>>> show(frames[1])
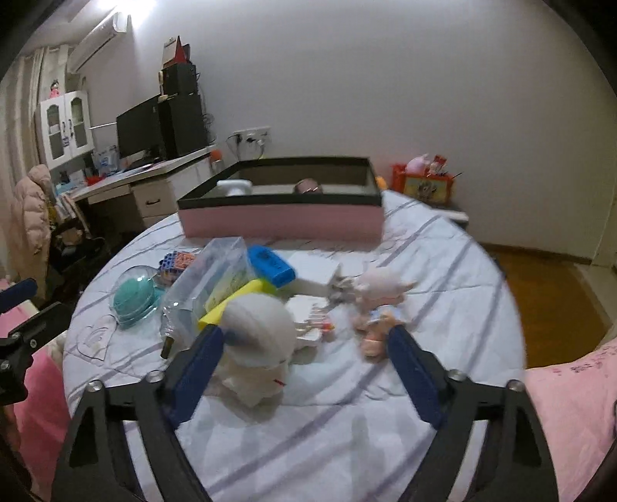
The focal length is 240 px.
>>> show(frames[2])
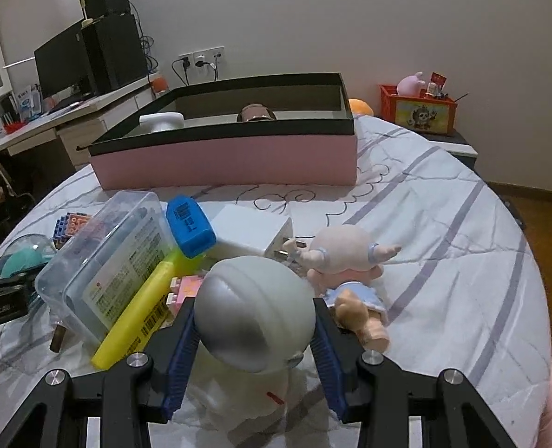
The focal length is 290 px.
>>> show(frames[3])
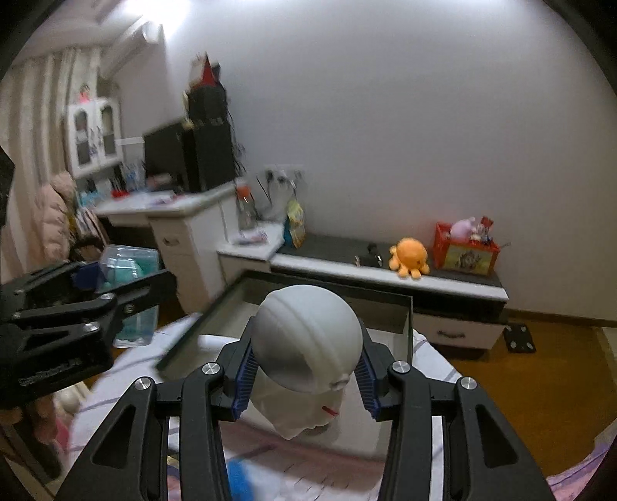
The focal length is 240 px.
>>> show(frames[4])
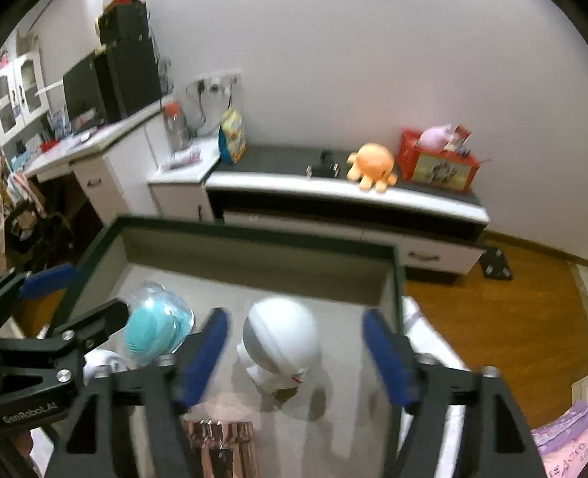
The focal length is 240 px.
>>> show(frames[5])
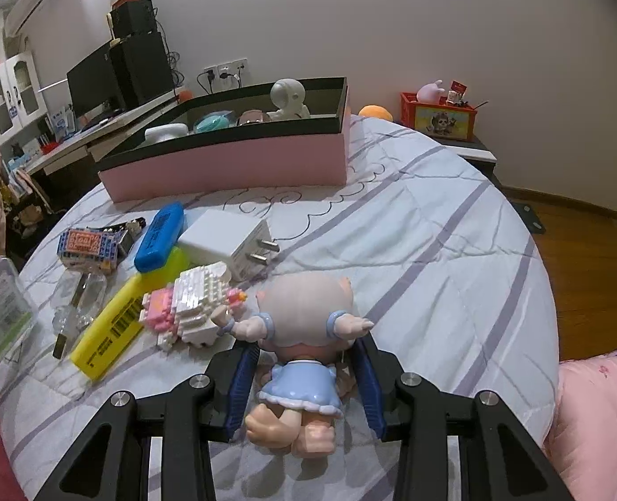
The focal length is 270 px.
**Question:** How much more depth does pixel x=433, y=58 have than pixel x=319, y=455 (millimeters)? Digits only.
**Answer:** 871

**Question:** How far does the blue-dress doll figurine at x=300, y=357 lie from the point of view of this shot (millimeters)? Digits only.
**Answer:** 93

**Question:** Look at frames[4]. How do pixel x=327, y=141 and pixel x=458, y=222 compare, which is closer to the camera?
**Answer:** pixel x=458, y=222

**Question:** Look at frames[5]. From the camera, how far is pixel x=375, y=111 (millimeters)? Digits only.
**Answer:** 958

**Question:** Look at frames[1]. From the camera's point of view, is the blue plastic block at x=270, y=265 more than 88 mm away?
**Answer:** Yes.

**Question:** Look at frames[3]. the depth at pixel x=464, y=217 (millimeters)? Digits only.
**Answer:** 1027

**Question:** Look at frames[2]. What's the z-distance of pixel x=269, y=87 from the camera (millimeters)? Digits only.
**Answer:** 407

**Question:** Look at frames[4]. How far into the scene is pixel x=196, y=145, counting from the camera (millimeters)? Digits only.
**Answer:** 1048

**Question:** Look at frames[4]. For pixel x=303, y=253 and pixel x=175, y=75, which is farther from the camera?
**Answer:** pixel x=175, y=75

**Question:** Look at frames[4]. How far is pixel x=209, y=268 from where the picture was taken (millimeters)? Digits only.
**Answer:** 216

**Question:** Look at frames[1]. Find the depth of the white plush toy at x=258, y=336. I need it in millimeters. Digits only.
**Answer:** 109

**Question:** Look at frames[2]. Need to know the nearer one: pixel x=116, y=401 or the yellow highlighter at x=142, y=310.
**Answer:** pixel x=116, y=401

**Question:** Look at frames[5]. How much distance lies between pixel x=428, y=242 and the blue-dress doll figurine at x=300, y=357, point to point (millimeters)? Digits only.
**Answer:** 111

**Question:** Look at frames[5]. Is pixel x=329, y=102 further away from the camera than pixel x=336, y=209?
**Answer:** Yes.

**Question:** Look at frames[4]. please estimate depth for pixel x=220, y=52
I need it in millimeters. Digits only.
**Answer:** 785

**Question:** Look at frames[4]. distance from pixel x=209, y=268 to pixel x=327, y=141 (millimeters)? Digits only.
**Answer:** 991

